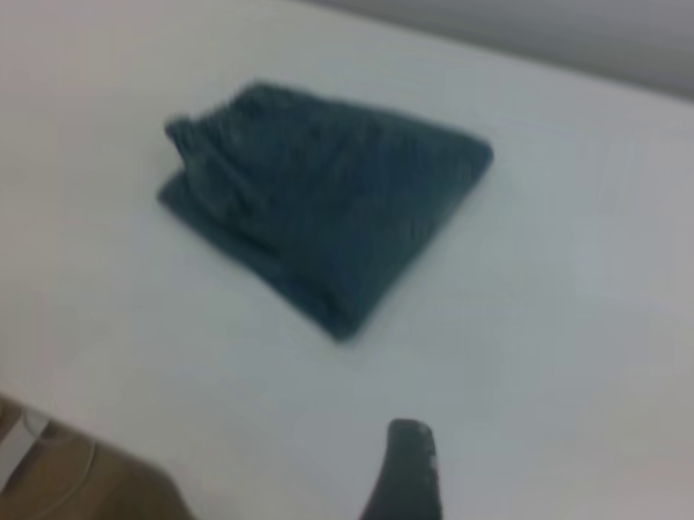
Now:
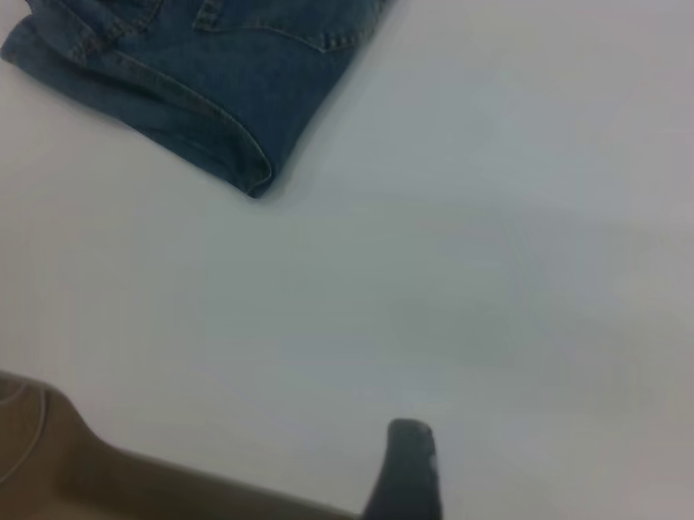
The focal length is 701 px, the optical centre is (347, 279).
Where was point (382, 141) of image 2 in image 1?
[446, 311]
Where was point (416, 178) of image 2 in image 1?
[470, 346]
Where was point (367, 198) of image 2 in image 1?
[429, 356]
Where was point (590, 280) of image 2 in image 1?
[600, 454]
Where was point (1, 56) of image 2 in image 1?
[156, 198]
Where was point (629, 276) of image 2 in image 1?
[632, 456]
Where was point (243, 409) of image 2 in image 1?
[313, 518]
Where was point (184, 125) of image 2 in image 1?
[293, 278]
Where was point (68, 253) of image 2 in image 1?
[193, 369]
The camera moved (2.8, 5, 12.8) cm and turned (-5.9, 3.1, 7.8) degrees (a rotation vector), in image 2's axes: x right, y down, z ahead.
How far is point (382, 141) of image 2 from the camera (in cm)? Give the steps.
Same point in image 1: (446, 311)
Lens distortion: small
Without the rotation = (446, 311) rotated by (5.9, -3.1, -7.8) degrees = (406, 228)
Disparity in y = 228 - 141 = 87 px
Pixels from centre = 228 - 279 = -51 px
Depth = (focal length * move down - pixels from centre * move ahead) / disparity = (701 * 5 - (-51) * 12.8) / 87 = (3505 - (-652.8)) / 87 = 4157.8 / 87 = 47.8 cm
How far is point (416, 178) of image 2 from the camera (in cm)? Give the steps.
Same point in image 1: (470, 346)
Lens distortion: small
Without the rotation = (470, 346) rotated by (5.9, -3.1, -7.8) degrees = (434, 259)
Disparity in y = 259 - 178 = 81 px
Pixels from centre = 259 - 279 = -20 px
Depth = (focal length * move down - pixels from centre * move ahead) / disparity = (701 * 5 - (-20) * 12.8) / 81 = (3505 - (-256)) / 81 = 3761 / 81 = 46.4 cm
